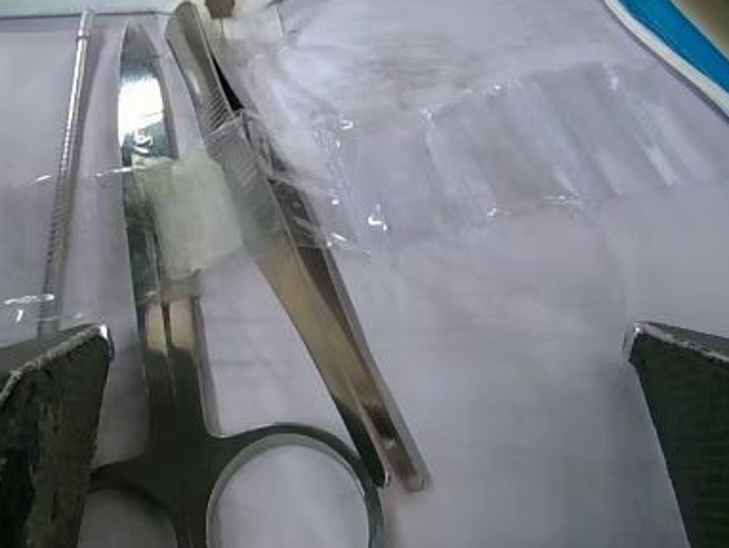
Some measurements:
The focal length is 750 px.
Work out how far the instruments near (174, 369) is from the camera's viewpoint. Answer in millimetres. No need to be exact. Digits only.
104
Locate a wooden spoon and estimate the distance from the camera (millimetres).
not in the image
